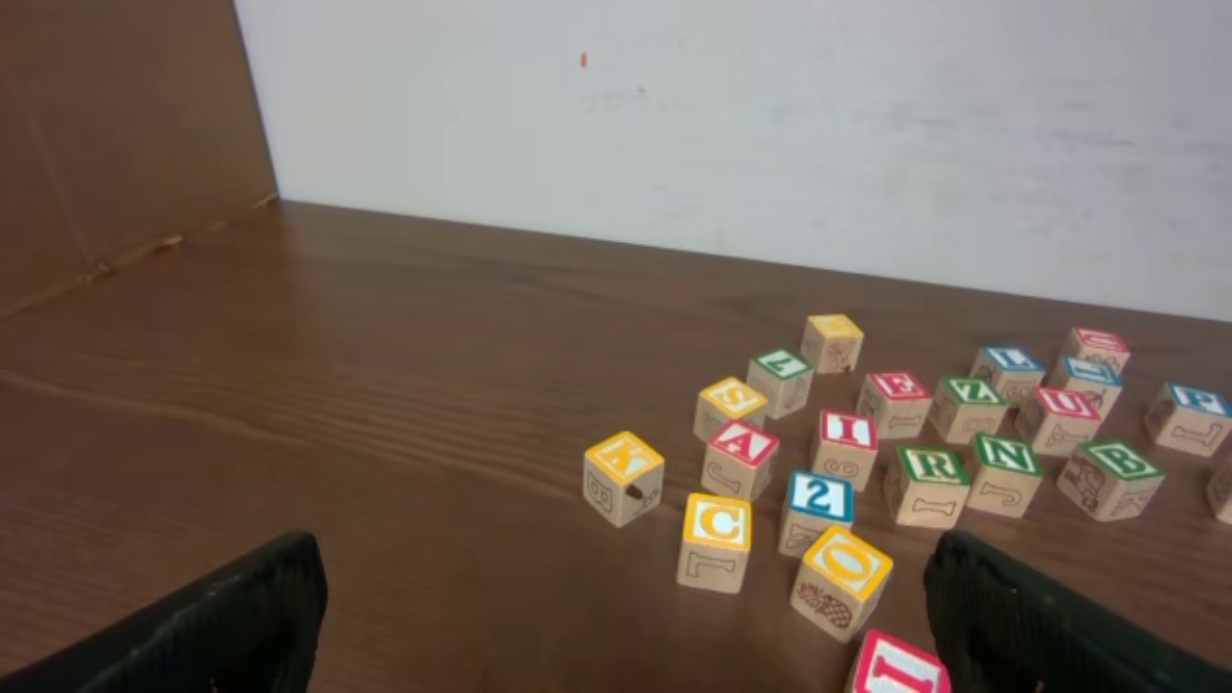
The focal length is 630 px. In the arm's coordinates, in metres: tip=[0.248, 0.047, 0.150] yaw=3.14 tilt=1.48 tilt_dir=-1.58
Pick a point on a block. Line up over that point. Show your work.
Block: pixel (622, 462)
Where the gripper would land: below the image
Offset right in the image ~ 0.010 m
Offset up in the image ~ 0.170 m
Image right, in the arm's axes = (cos(yaw), sin(yaw)) = (cos(3.14), sin(3.14)) = (-1.000, 0.002)
Image up, in the arm's axes = (-sin(yaw), cos(yaw)) = (-0.002, -1.000)
Move = offset right * image right + offset up * image up = 0.010 * (-1.000, 0.002) + 0.170 * (-0.002, -1.000) = (-0.010, -0.170) m
New position = tip + move = (0.248, 0.047) + (-0.010, -0.170) = (0.238, -0.123) m
Length of the move = sqrt((-0.010)**2 + (-0.170)**2) = 0.170 m
Lined up before the move (within 0.02 m)? 0.170 >= 0.02, so no
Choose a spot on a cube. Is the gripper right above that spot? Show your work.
Cube: pixel (1109, 480)
Where the gripper would land: below the image
Offset right in the image ~ 0.264 m
Offset up in the image ~ 0.174 m
Image right, in the arm's axes = (cos(yaw), sin(yaw)) = (cos(3.14), sin(3.14)) = (-1.000, 0.002)
Image up, in the arm's axes = (-sin(yaw), cos(yaw)) = (-0.002, -1.000)
Move = offset right * image right + offset up * image up = 0.264 * (-1.000, 0.002) + 0.174 * (-0.002, -1.000) = (-0.264, -0.173) m
New position = tip + move = (0.248, 0.047) + (-0.264, -0.173) = (-0.016, -0.126) m
Length of the move = sqrt((-0.264)**2 + (-0.173)**2) = 0.316 m
Lined up (within 0.02 m)? 0.316 >= 0.02, so no
